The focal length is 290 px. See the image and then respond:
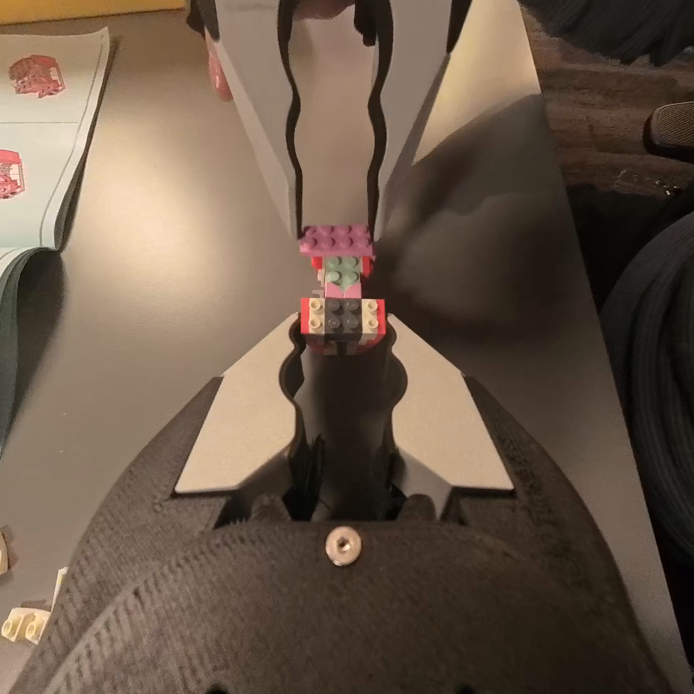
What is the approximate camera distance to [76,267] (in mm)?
164

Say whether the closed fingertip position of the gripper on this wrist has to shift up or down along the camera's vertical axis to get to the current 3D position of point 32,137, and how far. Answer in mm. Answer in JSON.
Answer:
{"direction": "up", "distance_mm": 122}

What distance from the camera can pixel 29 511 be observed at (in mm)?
125

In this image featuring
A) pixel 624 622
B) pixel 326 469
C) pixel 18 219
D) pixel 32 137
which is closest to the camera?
pixel 624 622

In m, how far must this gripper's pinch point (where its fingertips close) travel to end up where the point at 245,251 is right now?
0.077

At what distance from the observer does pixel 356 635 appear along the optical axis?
0.134 feet

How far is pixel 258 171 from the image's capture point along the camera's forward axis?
0.192 meters

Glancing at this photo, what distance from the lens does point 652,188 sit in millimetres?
343

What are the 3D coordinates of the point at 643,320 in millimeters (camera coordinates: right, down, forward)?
(220, -20, 216)

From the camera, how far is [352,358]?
155 millimetres

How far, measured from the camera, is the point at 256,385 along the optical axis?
0.296 ft

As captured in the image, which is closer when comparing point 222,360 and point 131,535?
point 131,535

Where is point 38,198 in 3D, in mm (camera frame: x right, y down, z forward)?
(-182, -88, 172)

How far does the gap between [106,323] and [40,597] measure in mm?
119

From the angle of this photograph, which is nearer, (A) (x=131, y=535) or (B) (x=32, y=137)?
(A) (x=131, y=535)

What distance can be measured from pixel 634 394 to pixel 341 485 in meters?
0.226

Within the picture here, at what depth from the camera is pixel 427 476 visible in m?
0.066

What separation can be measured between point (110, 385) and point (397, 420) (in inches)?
5.76

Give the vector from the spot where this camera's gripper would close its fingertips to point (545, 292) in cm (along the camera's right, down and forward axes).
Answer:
(11.8, -1.7, 2.1)

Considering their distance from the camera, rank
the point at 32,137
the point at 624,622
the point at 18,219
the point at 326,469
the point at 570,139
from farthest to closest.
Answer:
the point at 570,139, the point at 32,137, the point at 18,219, the point at 326,469, the point at 624,622

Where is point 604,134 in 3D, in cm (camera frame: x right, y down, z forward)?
(105.9, -87.5, 119.7)

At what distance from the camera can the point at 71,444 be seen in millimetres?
135

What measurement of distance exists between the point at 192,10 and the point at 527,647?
8.28 inches

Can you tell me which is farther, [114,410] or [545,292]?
[545,292]

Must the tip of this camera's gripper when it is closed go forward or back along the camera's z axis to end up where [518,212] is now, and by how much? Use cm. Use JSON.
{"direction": "forward", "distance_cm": 4.0}

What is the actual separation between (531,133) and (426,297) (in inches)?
6.51

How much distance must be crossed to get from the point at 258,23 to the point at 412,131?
0.189 feet
